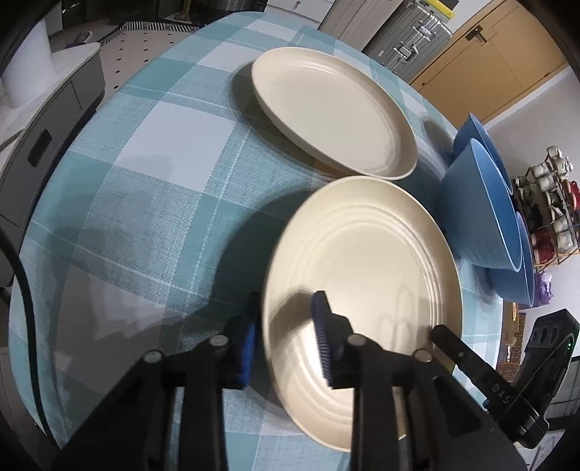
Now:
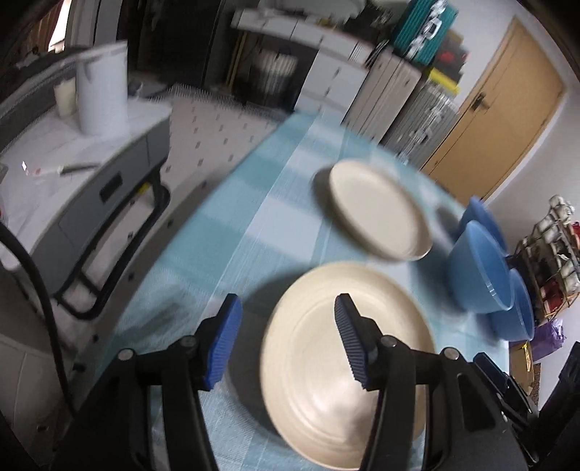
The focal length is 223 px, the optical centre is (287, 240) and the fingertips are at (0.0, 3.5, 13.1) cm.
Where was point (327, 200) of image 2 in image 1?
[251, 100]
